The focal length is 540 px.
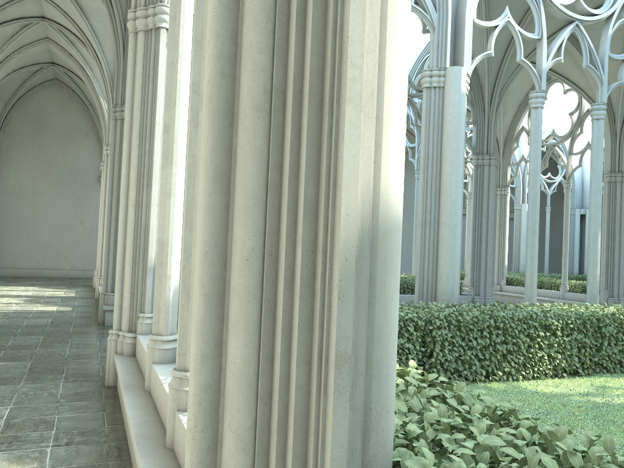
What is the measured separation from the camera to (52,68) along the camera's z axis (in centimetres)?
1990

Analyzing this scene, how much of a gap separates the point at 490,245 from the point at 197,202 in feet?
36.8

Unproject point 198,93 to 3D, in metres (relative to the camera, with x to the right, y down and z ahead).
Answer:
(-0.67, -0.84, 3.21)

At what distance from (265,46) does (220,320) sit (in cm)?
79

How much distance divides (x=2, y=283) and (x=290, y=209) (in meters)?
18.9

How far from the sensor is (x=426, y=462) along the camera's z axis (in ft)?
5.50

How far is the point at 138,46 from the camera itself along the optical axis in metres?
5.83

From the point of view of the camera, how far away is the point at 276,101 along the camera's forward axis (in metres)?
1.51

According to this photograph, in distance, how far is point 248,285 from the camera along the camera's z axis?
150 cm

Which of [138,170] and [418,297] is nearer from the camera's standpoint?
[138,170]

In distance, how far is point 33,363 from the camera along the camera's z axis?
261 inches

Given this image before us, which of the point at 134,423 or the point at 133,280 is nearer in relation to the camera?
the point at 134,423

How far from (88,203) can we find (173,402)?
802 inches

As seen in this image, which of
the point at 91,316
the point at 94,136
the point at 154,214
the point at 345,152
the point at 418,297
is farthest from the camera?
the point at 94,136

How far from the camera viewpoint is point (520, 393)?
19.5 feet

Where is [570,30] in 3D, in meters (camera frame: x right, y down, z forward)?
(3.96, -3.12, 8.28)

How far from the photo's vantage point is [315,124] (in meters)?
1.45

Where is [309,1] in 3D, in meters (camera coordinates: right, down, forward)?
(-0.01, -0.63, 1.47)

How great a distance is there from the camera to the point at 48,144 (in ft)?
69.3

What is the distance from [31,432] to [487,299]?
36.0 feet

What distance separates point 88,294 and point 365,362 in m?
15.1

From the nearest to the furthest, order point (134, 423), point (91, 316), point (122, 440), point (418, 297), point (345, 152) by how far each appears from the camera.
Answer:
point (345, 152)
point (134, 423)
point (122, 440)
point (418, 297)
point (91, 316)

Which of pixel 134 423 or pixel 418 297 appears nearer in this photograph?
pixel 134 423
